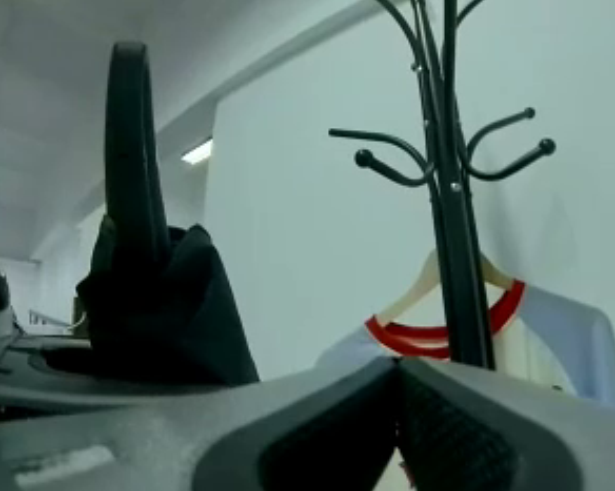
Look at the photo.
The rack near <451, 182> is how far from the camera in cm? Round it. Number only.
37
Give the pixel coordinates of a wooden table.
No wooden table in this image.
